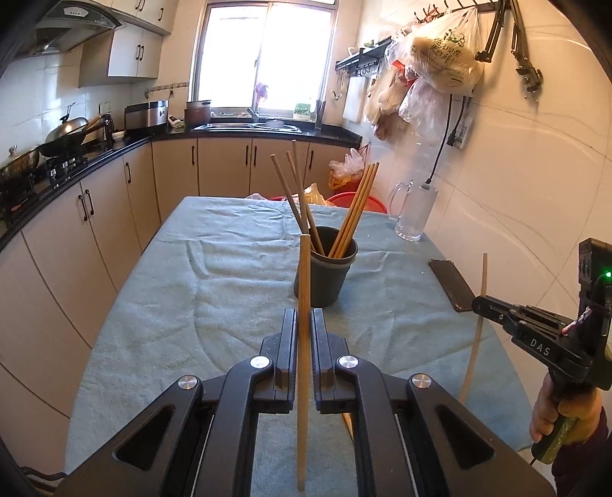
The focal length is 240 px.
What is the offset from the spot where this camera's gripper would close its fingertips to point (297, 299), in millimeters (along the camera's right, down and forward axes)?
(-11, 36, 235)

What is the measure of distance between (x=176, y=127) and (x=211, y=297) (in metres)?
1.777

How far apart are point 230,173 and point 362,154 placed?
87.4 centimetres

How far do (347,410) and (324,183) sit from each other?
1.601m

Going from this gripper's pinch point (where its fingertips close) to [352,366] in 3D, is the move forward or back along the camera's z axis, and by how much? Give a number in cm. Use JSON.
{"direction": "back", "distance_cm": 5.3}

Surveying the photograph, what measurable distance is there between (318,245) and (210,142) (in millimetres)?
1342

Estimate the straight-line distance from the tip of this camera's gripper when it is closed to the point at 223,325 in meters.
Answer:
0.214

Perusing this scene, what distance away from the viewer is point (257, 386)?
72mm

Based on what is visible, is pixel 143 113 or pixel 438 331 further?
pixel 143 113

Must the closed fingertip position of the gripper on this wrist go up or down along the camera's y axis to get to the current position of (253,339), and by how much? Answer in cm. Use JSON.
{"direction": "down", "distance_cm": 7.8}

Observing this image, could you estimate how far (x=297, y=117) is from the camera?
176.3cm

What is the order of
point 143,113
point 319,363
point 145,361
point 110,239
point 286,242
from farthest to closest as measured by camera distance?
point 143,113
point 110,239
point 286,242
point 145,361
point 319,363

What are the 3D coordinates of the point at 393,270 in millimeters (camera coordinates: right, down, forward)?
(185, 32, 467)

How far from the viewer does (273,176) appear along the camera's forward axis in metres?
1.506

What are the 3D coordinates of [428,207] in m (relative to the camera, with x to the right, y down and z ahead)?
(0.319, -0.124, 0.539)

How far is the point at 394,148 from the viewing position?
0.997 meters

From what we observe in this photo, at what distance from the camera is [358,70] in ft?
4.251

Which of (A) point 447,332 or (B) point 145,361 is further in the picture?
(A) point 447,332

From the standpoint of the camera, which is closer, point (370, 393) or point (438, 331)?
point (370, 393)

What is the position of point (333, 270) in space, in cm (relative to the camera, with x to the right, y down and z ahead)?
(3.9, 2.1, 31.3)

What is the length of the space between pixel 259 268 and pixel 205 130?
1.316m

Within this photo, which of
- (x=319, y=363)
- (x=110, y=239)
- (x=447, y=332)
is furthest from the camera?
(x=110, y=239)

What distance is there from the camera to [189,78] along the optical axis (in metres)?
1.376

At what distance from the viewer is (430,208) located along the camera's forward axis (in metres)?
0.543

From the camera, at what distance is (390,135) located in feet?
3.352

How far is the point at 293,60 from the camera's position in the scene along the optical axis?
1489mm

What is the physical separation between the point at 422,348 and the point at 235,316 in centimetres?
28.9
